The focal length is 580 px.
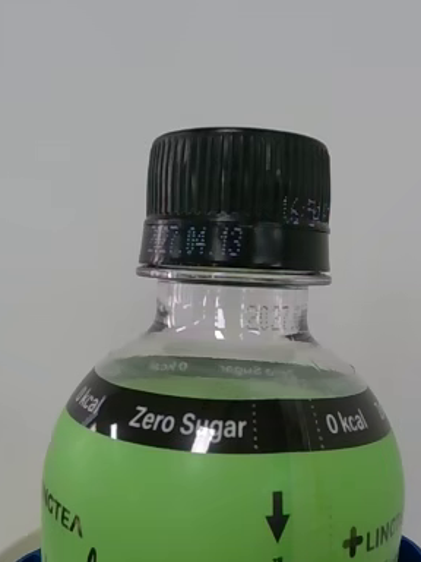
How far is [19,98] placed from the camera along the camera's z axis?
0.394m

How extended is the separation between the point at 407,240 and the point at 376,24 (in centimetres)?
10.6

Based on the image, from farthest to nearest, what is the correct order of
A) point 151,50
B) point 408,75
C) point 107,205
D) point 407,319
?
point 107,205 > point 151,50 > point 407,319 > point 408,75

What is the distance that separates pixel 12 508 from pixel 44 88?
37.1 centimetres

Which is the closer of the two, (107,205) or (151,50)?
(151,50)

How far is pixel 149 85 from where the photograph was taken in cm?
35.3

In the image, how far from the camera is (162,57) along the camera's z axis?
1.131ft

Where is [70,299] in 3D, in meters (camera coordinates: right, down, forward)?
(-0.101, 0.014, 0.417)

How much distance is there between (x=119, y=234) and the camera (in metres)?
0.384

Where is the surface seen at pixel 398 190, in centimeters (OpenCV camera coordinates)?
(9.6, -4.5, 30.3)

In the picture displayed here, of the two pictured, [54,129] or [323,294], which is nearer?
[323,294]

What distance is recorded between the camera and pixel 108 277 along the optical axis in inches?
15.61

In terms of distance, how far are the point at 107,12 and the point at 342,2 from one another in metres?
0.136

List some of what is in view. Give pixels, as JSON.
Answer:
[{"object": "black ridged cap", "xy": [239, 193]}]

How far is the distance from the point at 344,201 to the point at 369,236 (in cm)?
2.3

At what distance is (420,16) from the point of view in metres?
0.285

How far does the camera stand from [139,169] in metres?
0.367

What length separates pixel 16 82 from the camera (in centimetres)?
39.2
